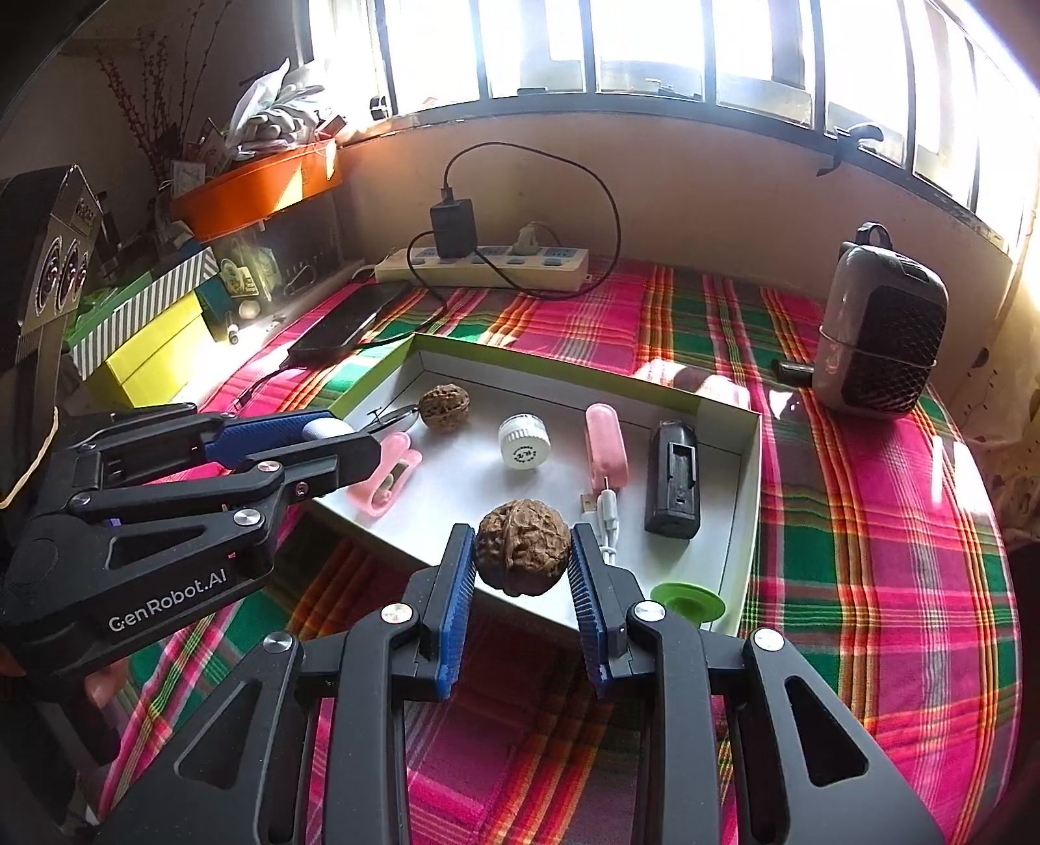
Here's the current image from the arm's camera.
> Relative to the green spool, is the camera's pointing error a rightward one? Return JSON.
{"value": "no"}
> In a mirrored copy of the camera image, which side of the green spool would the brown walnut appear on: left or right? Return JSON.
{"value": "right"}
